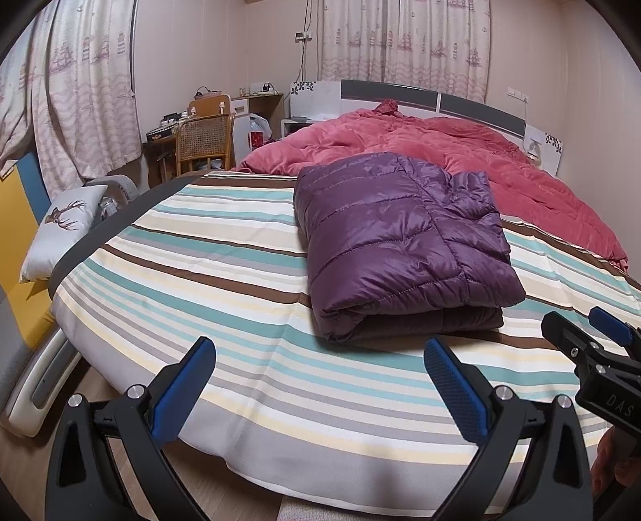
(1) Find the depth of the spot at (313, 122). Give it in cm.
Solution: 220.9 centimeters
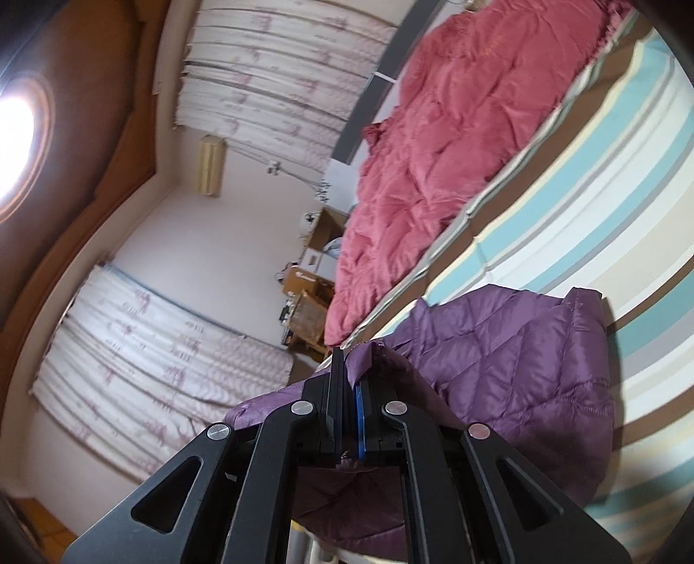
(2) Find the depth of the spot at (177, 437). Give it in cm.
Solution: 153.8 centimeters
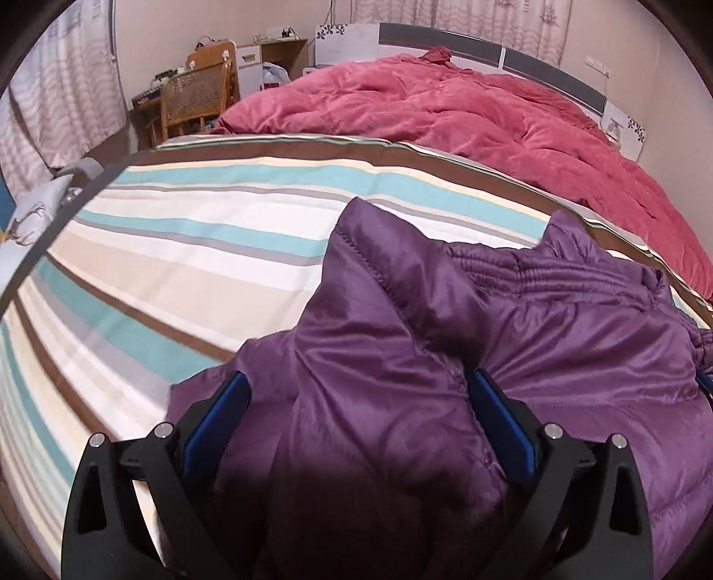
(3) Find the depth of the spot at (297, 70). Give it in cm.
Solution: 172.4 centimeters
